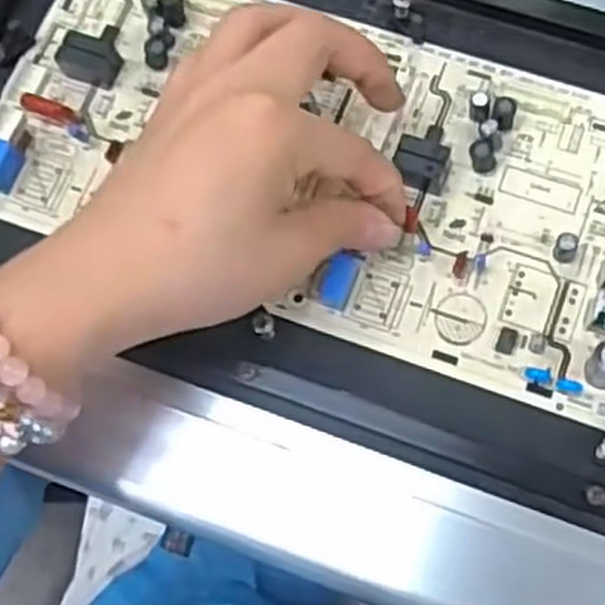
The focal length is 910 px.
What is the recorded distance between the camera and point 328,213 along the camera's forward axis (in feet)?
1.026

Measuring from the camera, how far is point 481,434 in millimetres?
326

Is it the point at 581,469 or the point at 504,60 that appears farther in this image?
the point at 504,60

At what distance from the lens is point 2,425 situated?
27.0 cm

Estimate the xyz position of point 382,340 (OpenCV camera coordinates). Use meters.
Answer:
(0.030, 0.014, 0.341)

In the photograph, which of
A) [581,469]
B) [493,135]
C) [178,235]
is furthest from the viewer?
[493,135]

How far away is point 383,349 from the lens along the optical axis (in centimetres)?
34.0

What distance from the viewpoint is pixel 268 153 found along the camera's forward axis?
0.902 feet

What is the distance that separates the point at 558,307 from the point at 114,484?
0.173 m

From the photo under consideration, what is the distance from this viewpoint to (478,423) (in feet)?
1.073

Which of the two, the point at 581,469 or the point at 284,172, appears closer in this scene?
the point at 284,172

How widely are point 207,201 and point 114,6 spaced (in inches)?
6.70

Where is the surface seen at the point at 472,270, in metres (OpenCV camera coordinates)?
(0.065, -0.012, 0.342)

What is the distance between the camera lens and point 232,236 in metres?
0.279

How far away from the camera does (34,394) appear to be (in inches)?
10.67

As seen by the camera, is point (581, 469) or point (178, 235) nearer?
point (178, 235)

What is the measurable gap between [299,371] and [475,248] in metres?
0.082

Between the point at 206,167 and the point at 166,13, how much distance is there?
0.138 m

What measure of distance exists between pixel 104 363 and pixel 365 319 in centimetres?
9.7

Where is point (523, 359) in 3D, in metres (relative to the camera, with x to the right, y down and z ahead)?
(0.082, 0.021, 0.330)

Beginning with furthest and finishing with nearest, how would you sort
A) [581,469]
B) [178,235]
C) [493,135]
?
1. [493,135]
2. [581,469]
3. [178,235]

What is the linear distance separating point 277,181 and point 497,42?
0.479 ft

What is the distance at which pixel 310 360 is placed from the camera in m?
0.339
